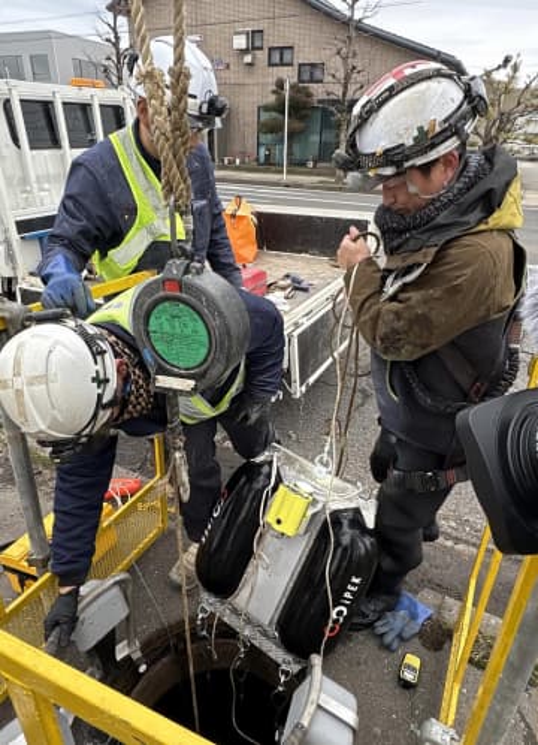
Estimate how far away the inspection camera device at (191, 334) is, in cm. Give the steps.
Opposite edges: (181, 258), (182, 392)
Actual size ≈ 31.6 cm
Size in pixels = √((182 - 181)² + (392 - 258)²) = 134 px
Focal length ≈ 490 px
Distance = focal length · actual size / size in pixels = 490 · 31.6 / 134 = 115.6 cm
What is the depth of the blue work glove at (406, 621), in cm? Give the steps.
Opposite edges: (420, 601), (382, 645)
Actual size ≈ 27.1 cm
Size in pixels = √((420 - 382)² + (645 - 601)²) = 58 px
Distance = focal length · actual size / size in pixels = 490 · 27.1 / 58 = 228.9 cm
